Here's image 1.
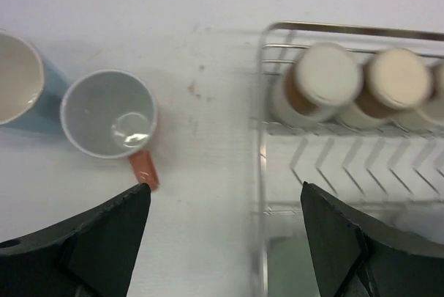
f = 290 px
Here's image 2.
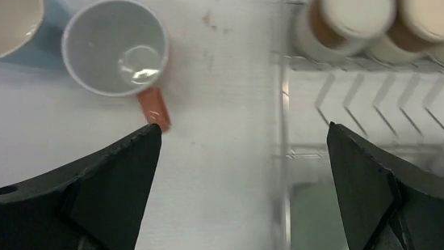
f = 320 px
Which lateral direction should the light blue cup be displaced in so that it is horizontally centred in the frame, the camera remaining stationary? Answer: right
